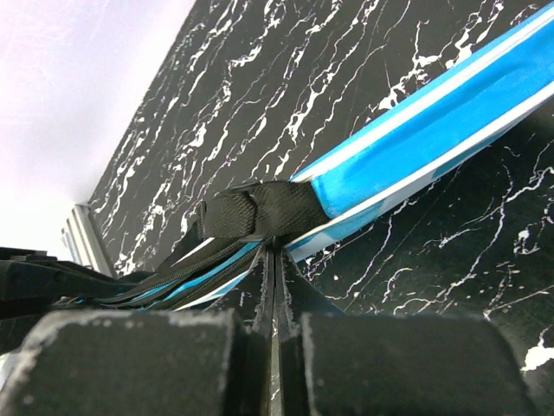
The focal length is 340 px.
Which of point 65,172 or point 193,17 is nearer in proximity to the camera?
point 193,17

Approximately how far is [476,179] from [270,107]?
268 millimetres

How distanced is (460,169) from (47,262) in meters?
0.34

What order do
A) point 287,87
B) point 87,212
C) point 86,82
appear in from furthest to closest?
point 87,212 → point 86,82 → point 287,87

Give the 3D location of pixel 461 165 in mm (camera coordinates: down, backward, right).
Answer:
(-39, -290, 156)

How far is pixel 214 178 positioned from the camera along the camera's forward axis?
19.33 inches

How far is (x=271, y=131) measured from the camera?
0.44 meters

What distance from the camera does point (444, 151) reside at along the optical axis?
12.5 centimetres

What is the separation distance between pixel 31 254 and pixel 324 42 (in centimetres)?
37.9

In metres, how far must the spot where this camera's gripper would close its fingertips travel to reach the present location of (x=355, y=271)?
0.20

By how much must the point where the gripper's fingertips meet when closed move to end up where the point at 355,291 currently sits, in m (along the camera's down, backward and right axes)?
(0.057, -0.176, 0.074)

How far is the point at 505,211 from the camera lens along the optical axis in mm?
263

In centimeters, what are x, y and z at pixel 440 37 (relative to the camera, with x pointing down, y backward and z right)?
(-16.9, -32.5, 15.5)

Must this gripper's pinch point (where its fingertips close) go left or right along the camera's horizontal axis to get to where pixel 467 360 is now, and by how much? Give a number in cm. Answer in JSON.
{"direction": "right", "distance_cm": 1.9}

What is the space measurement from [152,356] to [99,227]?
2.437ft

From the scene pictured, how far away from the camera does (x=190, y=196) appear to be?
1.695ft

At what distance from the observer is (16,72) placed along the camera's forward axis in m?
0.57

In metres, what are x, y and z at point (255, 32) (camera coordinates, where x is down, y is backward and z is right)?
(-0.267, -0.503, -0.037)

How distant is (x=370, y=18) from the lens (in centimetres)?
38.1

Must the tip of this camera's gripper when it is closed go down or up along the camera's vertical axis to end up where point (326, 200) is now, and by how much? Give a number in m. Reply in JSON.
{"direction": "up", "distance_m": 0.024}

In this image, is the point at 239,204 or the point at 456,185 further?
the point at 456,185

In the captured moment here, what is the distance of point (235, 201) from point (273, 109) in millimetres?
332

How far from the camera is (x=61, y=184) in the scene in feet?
2.41

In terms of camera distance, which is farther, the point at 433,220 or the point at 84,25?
the point at 84,25

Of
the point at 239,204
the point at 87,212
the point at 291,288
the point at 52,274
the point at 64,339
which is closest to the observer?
the point at 64,339

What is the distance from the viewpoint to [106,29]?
2.000 feet

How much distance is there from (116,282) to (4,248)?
80mm
